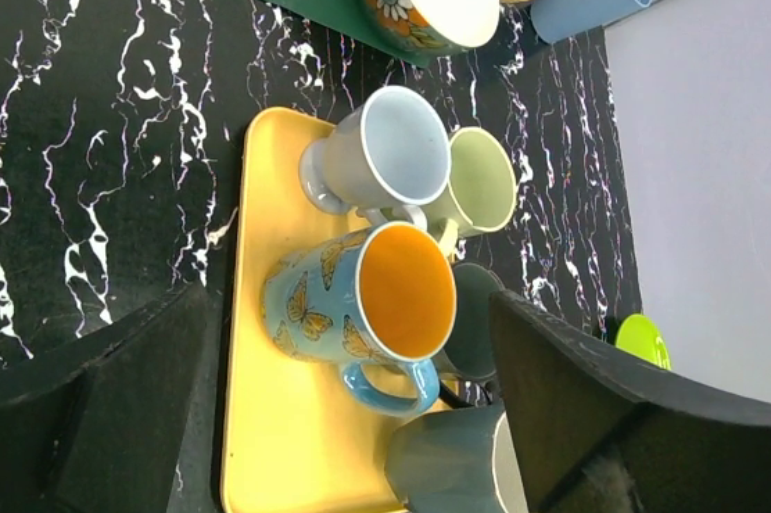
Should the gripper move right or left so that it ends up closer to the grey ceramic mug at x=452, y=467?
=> right
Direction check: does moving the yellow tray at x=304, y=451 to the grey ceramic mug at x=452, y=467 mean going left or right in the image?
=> right
